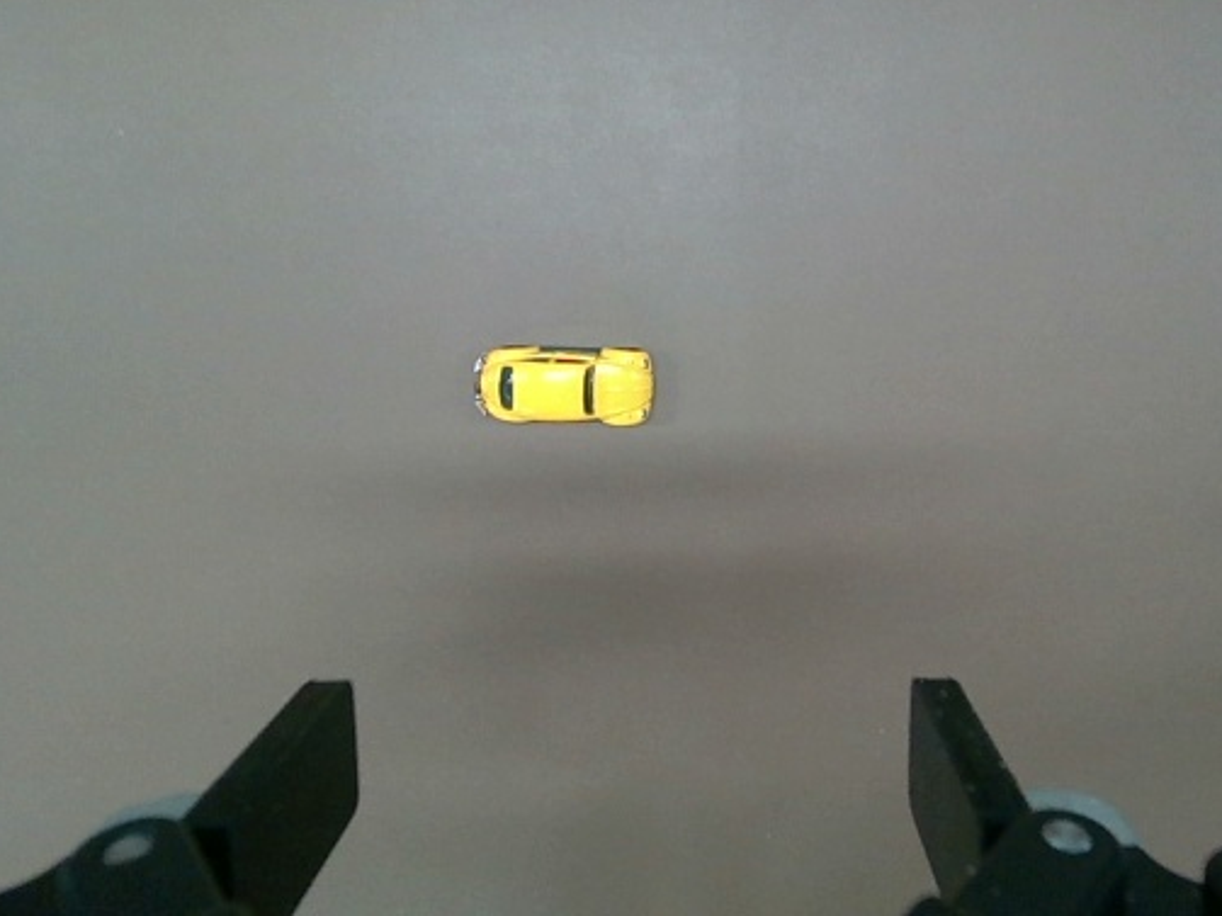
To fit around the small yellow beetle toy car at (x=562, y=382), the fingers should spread 5cm.
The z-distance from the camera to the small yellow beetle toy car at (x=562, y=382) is 57cm.
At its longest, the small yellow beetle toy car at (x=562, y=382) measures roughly 11cm.
